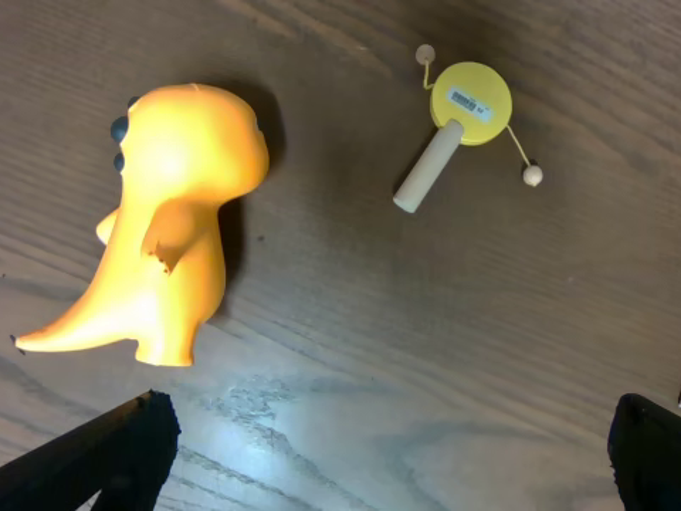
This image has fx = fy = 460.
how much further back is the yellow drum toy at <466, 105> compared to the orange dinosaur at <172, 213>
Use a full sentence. The yellow drum toy at <466, 105> is farther from the camera than the orange dinosaur at <172, 213> by 54 millimetres.
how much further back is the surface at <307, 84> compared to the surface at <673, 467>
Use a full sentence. The surface at <307, 84> is farther from the camera than the surface at <673, 467> by 211 millimetres.
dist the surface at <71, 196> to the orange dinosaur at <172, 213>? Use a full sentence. The distance separating the surface at <71, 196> and the orange dinosaur at <172, 213> is roughly 104 millimetres.
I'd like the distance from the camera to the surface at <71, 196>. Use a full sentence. Relative to the camera, the surface at <71, 196> sits at a depth of 280 millimetres.
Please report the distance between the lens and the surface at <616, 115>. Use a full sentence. The surface at <616, 115> lies at roughly 279 millimetres from the camera.
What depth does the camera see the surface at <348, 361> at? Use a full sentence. The distance from the camera to the surface at <348, 361> is 277 millimetres.
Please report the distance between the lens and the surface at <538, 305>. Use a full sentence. The estimated depth of the surface at <538, 305> from the camera is 277 millimetres.
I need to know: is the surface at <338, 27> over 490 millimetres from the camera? nope
